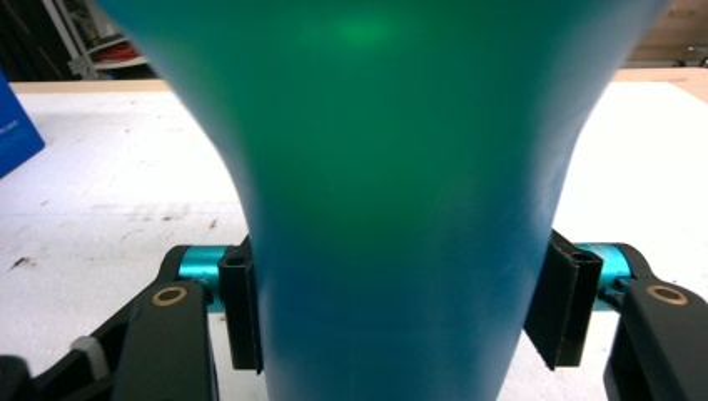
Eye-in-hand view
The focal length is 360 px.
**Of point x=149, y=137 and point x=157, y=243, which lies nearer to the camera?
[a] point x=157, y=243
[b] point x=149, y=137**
a

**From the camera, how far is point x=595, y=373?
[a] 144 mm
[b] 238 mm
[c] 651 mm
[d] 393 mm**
a

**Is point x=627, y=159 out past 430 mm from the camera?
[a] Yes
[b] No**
b

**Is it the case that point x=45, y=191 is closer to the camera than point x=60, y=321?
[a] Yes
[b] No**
b

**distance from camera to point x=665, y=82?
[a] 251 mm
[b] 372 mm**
b

